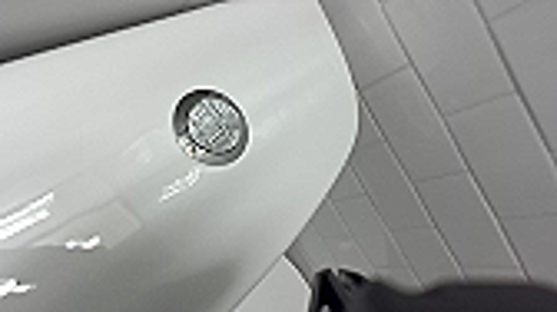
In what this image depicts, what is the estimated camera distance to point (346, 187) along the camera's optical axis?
0.517m

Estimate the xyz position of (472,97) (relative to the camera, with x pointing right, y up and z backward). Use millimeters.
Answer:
(231, 77, -345)

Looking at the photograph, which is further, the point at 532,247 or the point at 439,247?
the point at 439,247

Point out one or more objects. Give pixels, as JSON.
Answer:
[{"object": "flush button", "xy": [210, 124]}]

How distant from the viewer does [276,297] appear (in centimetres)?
64.3

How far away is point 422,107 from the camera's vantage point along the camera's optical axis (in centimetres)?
38.5

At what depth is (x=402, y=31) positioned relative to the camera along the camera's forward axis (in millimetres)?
359

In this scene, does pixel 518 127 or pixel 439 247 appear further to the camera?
pixel 439 247

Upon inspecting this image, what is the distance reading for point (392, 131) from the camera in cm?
42.1

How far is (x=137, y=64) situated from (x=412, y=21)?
1.012 feet

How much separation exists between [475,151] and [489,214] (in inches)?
3.68

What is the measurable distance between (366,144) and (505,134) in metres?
0.170

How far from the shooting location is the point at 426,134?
396 millimetres

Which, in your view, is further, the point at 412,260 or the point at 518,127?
the point at 412,260

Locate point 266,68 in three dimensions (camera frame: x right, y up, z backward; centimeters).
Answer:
(-0.8, 9.5, -29.4)

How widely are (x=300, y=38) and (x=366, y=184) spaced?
26.3 centimetres

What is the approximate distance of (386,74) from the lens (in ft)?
1.292

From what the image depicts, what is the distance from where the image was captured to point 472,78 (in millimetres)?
336
